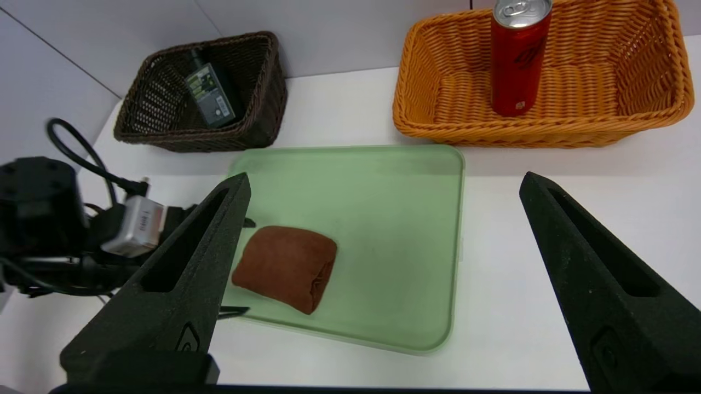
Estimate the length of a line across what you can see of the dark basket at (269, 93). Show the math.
Actual size ~ 29.6 cm
Edges: (120, 110), (285, 86)
Size in pixels = sqrt((285 - 120)**2 + (110 - 86)**2) = 167 px
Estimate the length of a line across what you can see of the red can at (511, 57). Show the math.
Actual size ~ 5.3 cm
Edges: (491, 57), (542, 59)
Size in pixels = sqrt((542 - 491)**2 + (59 - 57)**2) = 51 px
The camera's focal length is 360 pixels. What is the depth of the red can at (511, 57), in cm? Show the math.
Distance = focal length * actual size / size in pixels = 360 * 5.3 / 51 = 37.4 cm
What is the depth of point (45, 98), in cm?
70.4
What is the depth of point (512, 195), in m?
0.438
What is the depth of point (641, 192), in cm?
39.2
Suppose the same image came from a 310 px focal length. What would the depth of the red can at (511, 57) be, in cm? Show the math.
Distance = focal length * actual size / size in pixels = 310 * 5.3 / 51 = 32.2 cm
